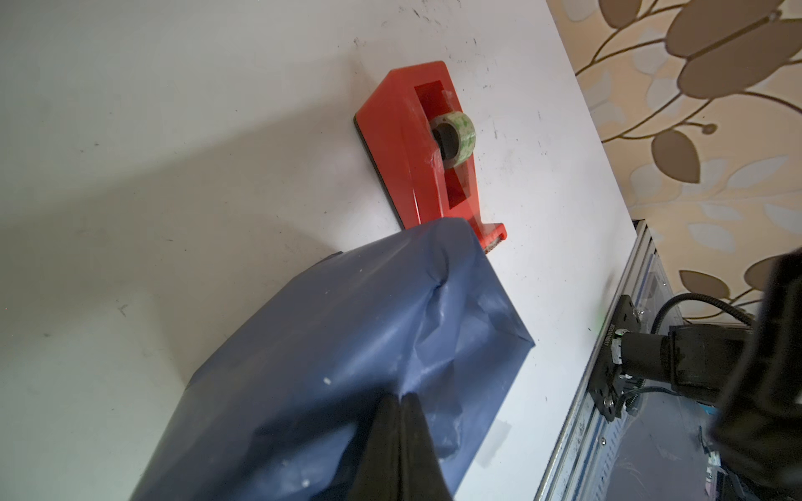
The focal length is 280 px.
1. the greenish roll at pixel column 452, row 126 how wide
2.8 cm.
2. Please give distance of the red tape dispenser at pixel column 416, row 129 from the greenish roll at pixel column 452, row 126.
2.8 cm.
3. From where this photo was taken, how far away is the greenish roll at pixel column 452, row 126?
20.7 cm.
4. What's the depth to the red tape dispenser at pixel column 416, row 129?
20.2 cm.
